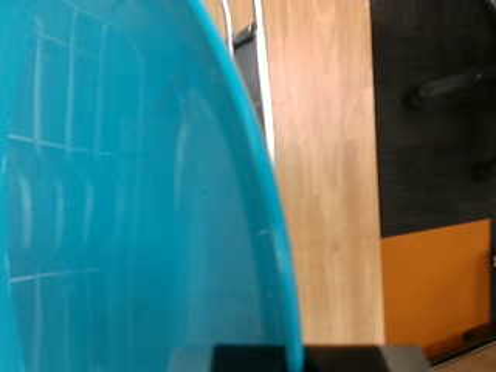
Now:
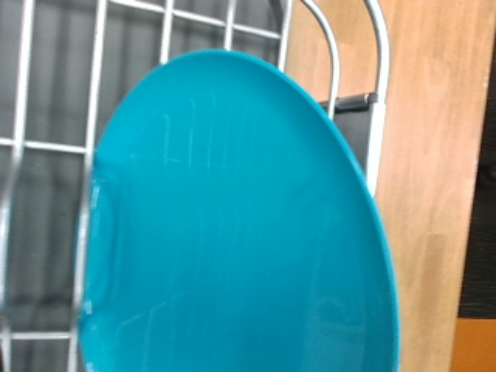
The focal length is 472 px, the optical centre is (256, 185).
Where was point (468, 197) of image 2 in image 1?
[370, 104]
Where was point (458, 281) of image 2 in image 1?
[374, 175]
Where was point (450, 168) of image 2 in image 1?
[350, 82]
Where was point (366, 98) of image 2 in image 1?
[250, 28]
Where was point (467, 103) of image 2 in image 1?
[354, 24]
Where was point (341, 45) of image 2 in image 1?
out of view
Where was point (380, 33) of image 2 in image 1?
out of view
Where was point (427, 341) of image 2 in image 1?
[357, 229]
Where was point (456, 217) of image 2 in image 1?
[363, 123]
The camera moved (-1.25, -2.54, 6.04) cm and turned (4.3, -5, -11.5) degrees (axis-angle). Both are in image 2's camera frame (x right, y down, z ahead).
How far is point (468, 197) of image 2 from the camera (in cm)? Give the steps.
Same point in image 1: (370, 104)
Lens distortion: small
With the camera's turn undone = (370, 104) rotated by (-4.3, 5, 11.5) degrees = (424, 167)
Disparity in x = 424 - 468 = -44 px
Pixels from centre = 424 - 256 = 168 px
Depth = (focal length × move right - pixels from centre × move ahead) / disparity = (472 × (-1.25) - 168 × 6.04) / (-44) = (-590 - 1014.72) / (-44) = -1604.72 / (-44) = 36.5 cm
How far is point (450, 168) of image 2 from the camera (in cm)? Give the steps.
Same point in image 1: (350, 82)
Lens distortion: small
With the camera's turn undone = (350, 82) rotated by (-4.3, 5, 11.5) degrees = (408, 141)
Disparity in x = 408 - 450 = -42 px
Pixels from centre = 408 - 256 = 152 px
Depth = (focal length × move right - pixels from centre × move ahead) / disparity = (472 × (-1.25) - 152 × 6.04) / (-42) = (-590 - 918.08) / (-42) = -1508.08 / (-42) = 35.9 cm
